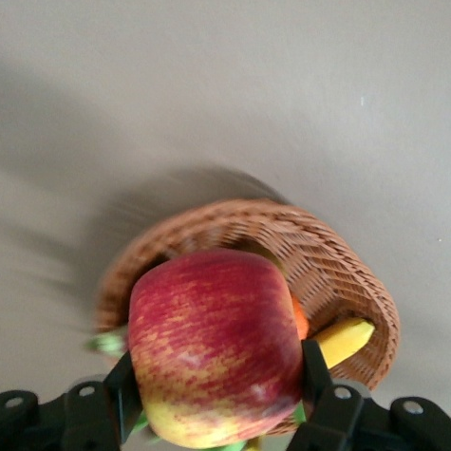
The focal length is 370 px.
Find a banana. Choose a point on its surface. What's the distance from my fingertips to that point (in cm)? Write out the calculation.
Where the fingertips would meet: at (226, 369), depth: about 16.4 cm
Banana: at (343, 339), depth: about 39.3 cm
Forward = object depth - fingertip depth = 39.3 - 16.4 = 22.9 cm
Right of the fingertips: about 11.0 cm
Down from the fingertips: about 5.5 cm
Total distance = sqrt(forward^2 + right^2 + down^2) = sqrt(22.9^2 + 11.0^2 + 5.5^2) = 26.0 cm
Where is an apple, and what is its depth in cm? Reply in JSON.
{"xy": [216, 348], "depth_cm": 11.5}
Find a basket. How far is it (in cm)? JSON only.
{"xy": [336, 288], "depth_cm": 41.0}
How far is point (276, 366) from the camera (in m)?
0.121
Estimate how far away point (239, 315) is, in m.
0.121
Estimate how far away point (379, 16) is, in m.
0.295
